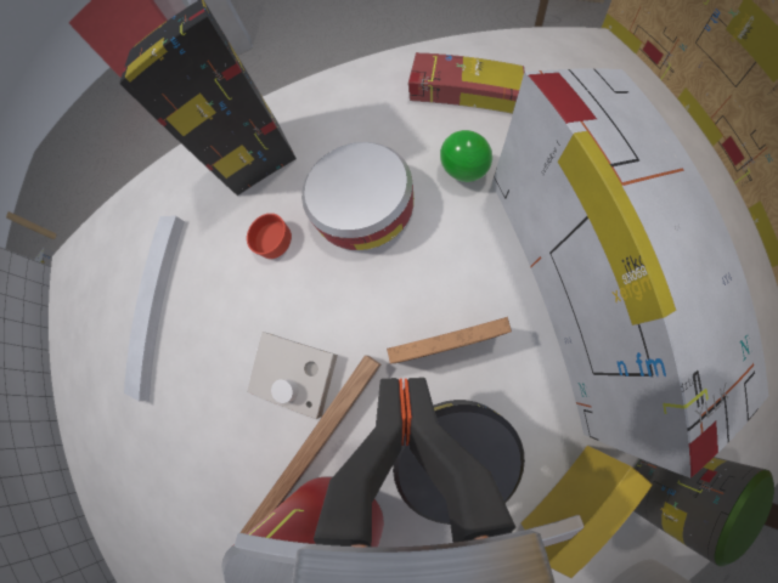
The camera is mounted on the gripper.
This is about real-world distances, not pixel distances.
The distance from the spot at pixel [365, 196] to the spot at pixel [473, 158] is 8.4 centimetres.
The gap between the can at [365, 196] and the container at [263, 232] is 2.2 centimetres.
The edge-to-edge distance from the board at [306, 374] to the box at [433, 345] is 4.2 centimetres.
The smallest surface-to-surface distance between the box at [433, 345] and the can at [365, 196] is 7.8 centimetres.
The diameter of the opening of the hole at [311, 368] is 1.1 centimetres.
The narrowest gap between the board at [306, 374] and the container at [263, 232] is 6.2 centimetres.
